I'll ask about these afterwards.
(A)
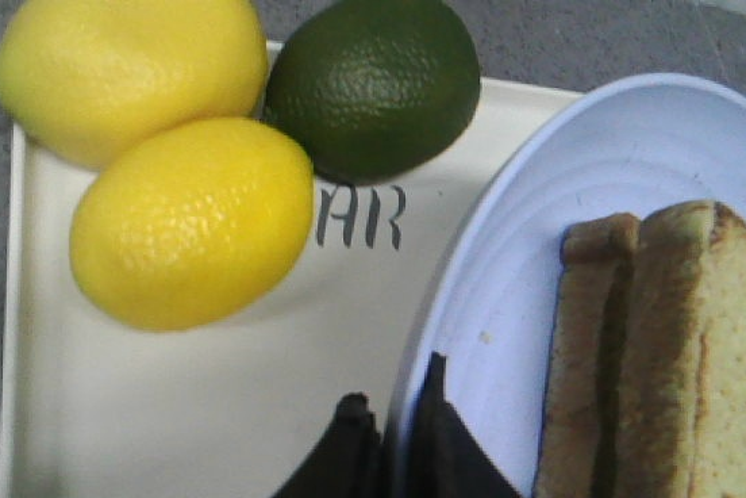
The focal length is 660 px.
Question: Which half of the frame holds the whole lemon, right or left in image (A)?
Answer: left

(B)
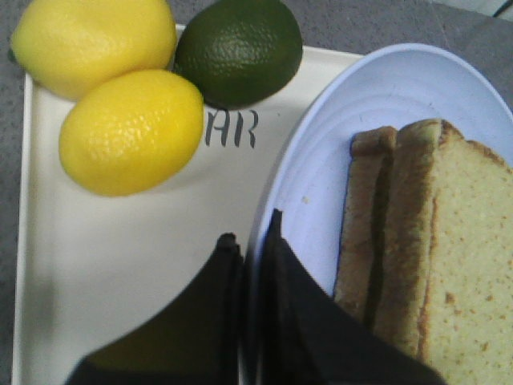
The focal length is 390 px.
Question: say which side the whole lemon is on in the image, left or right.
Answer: left

